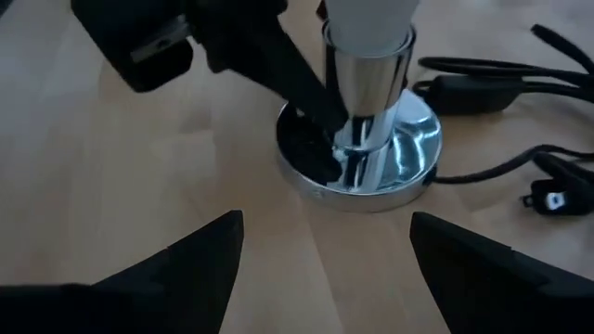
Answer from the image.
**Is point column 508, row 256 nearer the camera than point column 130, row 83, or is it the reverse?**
Point column 508, row 256.

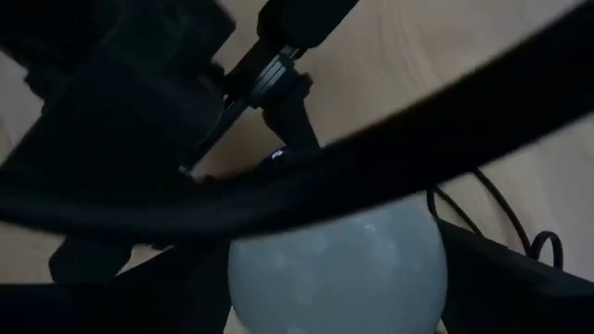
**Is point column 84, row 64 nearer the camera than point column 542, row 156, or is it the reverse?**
Point column 84, row 64.

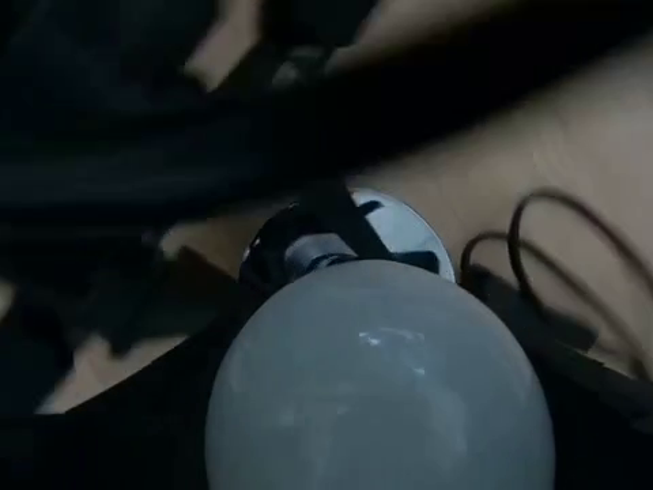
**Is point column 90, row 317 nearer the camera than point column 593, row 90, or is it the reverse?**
Point column 90, row 317.

